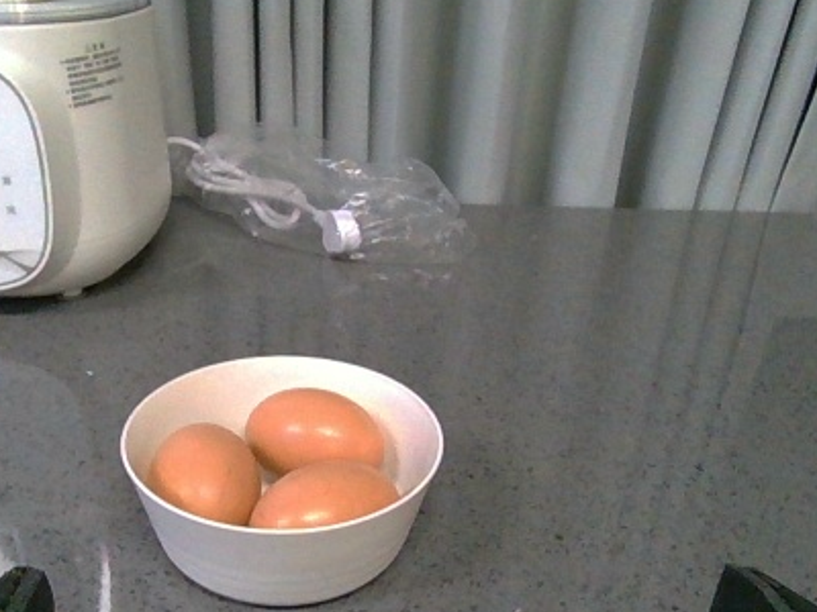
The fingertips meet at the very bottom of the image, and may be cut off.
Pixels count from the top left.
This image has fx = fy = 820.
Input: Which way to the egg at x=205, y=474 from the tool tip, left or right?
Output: left
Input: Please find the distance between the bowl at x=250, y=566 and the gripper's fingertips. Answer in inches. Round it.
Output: 7 inches
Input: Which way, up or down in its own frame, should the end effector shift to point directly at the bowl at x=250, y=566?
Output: down
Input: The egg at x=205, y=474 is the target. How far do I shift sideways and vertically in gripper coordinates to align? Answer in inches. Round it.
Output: left: 2 inches, down: 4 inches
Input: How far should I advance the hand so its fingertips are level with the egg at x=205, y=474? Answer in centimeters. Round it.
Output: 16 centimeters
